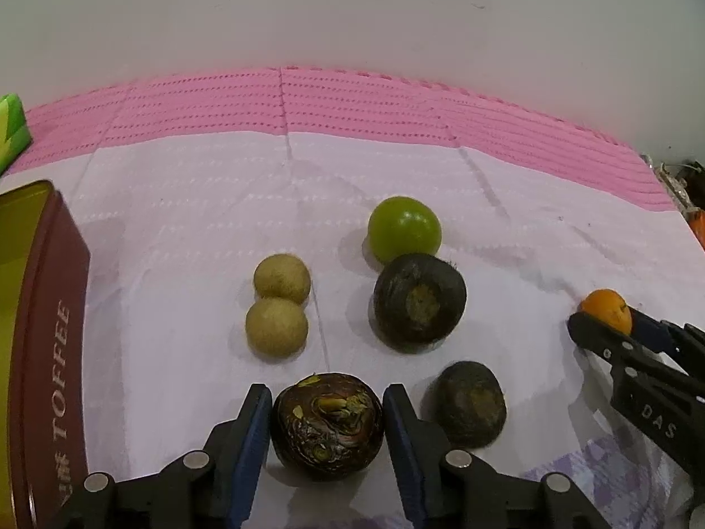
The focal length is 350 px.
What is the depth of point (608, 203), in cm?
27.4
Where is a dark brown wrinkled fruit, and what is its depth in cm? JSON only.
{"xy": [468, 399], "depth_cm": 11.8}
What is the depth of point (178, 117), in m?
0.237
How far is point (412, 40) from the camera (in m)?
0.289
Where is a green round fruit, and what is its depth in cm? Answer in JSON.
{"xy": [403, 224], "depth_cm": 15.2}
